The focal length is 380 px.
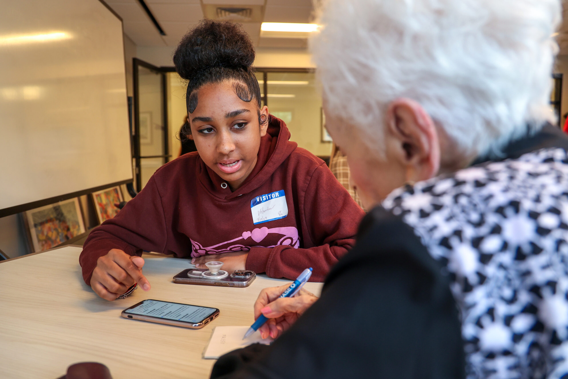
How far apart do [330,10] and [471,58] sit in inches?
7.0

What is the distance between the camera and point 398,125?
0.40 metres

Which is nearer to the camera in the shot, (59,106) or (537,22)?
(537,22)

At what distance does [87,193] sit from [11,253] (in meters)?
0.65

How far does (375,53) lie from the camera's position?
0.39m

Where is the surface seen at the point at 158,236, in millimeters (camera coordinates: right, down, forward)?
(-440, 165, 1328)

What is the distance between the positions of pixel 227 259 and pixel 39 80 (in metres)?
1.77

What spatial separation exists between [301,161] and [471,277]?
1030mm

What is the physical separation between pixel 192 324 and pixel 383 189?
0.50 metres

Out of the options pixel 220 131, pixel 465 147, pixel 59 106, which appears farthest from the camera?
pixel 59 106

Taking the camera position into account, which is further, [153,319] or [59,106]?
[59,106]

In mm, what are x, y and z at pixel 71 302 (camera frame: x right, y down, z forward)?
(-512, 271, 908)

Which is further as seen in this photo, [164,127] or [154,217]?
[164,127]

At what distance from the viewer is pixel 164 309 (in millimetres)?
835

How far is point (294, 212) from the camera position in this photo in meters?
1.29

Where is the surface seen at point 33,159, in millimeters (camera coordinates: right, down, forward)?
(-1383, -167, 2084)

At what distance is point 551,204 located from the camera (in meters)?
0.32

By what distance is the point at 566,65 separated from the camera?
238 inches

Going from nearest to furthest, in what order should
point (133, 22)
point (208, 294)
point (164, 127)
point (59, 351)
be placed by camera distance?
1. point (59, 351)
2. point (208, 294)
3. point (133, 22)
4. point (164, 127)

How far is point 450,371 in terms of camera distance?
0.31 m

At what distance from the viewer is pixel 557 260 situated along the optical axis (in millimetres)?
309

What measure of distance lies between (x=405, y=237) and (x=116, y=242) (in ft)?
3.74

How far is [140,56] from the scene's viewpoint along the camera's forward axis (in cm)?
562
